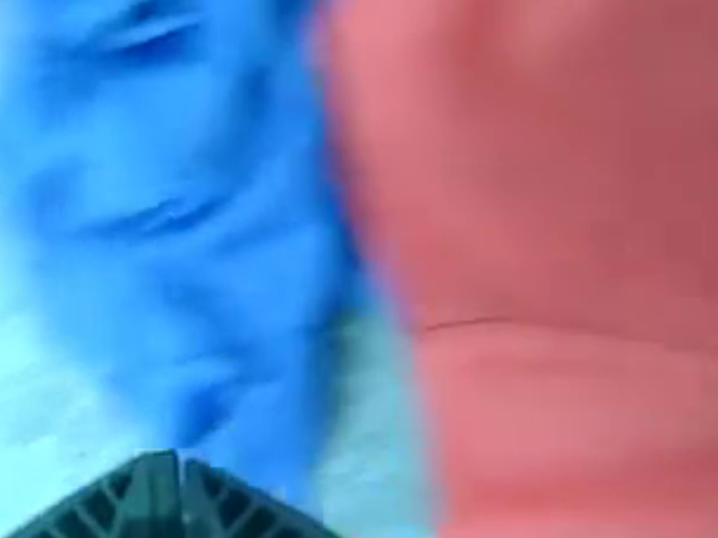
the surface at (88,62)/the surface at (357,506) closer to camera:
The surface at (88,62).
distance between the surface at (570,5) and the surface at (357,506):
13.1 cm.
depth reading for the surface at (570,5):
25.4 cm.
